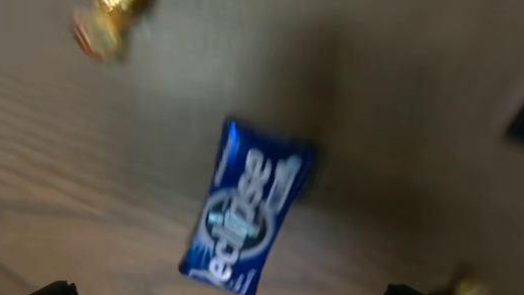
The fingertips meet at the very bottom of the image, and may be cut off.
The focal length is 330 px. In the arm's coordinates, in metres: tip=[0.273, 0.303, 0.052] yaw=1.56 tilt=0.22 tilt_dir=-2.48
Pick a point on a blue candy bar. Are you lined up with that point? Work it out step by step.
Blue candy bar: pixel (245, 207)
Where the gripper would land: (249, 228)
Gap right in the picture ≈ -0.002 m
Gap up in the picture ≈ 0.009 m
Picture right, in the arm's axes = (cos(yaw), sin(yaw)) = (cos(1.56), sin(1.56)) = (0.011, 1.000)
Picture up, in the arm's axes = (-sin(yaw), cos(yaw)) = (-1.000, 0.011)
Move = gap right × picture right + gap up × picture up = -0.002 × (0.011, 1.000) + 0.009 × (-1.000, 0.011) = (-0.009, -0.002) m
Goal = tip + move = (0.273, 0.303) + (-0.009, -0.002) = (0.264, 0.301) m
Distance to move = √((-0.009)² + (-0.002)²) = 0.009 m
Lined up (within 0.02 m)? 0.009 < 0.02, so yes
